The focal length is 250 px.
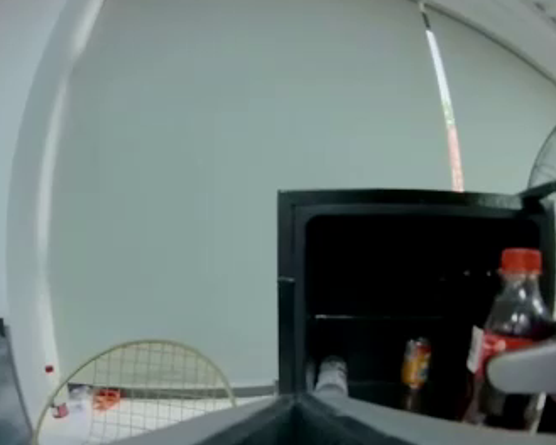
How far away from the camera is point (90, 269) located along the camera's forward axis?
0.834 m

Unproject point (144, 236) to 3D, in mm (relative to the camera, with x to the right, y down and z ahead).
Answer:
(-490, 38, 880)

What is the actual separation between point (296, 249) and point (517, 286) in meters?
0.228

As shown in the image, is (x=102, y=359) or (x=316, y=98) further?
(x=316, y=98)

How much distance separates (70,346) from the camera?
775 mm

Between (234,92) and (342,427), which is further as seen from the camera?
(234,92)

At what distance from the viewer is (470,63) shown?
4.156 ft

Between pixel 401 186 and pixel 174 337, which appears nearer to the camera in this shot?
pixel 174 337

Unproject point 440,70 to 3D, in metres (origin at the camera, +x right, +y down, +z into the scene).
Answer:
(0.872, -0.874, 1.198)

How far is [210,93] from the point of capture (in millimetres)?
991

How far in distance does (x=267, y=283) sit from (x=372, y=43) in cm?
127.7

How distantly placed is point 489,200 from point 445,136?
106.0cm

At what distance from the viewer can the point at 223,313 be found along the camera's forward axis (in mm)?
874

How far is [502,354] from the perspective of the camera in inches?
4.74

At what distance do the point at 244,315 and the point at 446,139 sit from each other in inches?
48.69

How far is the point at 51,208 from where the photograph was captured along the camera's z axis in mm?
842

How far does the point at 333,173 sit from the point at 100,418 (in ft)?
4.218

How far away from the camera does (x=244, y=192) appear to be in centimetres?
94.8

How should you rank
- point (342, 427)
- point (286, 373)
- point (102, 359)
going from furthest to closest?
point (102, 359) > point (286, 373) > point (342, 427)

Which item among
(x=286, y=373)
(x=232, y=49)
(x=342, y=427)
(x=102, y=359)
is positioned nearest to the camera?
(x=342, y=427)

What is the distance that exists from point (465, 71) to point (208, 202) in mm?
1626

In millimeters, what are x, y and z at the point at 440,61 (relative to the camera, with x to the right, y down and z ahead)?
(891, -943, 1213)

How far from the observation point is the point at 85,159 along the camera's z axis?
35.05 inches
